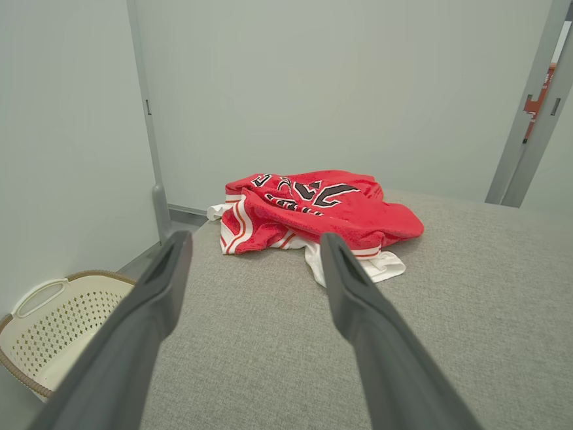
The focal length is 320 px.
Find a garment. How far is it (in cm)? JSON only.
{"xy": [282, 210], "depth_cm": 37.6}
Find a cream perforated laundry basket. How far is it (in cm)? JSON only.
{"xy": [40, 338], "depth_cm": 63.0}
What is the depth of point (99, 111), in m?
0.648
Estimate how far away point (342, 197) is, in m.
0.415
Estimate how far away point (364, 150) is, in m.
0.802
